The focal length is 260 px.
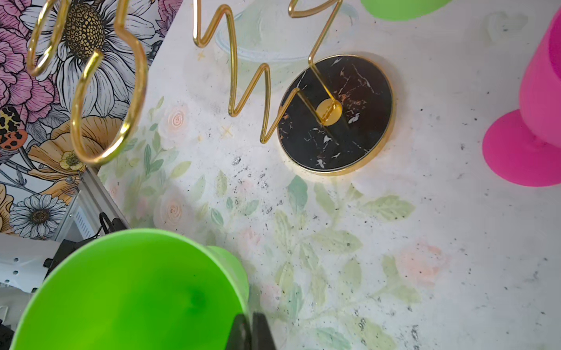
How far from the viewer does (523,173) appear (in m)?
0.286

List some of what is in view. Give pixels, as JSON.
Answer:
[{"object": "gold wire wine glass rack", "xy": [337, 115]}]

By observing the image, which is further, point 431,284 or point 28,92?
point 28,92

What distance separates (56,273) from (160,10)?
71.0cm

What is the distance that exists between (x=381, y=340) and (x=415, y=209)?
141 millimetres

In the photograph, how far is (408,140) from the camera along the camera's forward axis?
0.335m

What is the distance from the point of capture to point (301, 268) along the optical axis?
35.9 centimetres

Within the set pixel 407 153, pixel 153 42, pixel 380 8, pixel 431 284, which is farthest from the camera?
pixel 153 42

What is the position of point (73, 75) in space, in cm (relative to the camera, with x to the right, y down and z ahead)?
(-46.3, -20.9, 54.0)

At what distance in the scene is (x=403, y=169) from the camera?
0.332m

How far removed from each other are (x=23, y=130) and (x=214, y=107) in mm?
436

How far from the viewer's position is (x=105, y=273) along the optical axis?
103 millimetres

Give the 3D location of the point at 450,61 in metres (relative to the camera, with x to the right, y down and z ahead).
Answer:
(0.193, -0.123, 0.334)

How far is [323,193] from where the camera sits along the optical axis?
0.366 metres

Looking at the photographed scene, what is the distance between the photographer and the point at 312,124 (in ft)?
1.214

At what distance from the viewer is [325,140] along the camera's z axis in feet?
1.175

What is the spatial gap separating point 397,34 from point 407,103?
0.093 m

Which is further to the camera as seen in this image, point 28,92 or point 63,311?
point 28,92
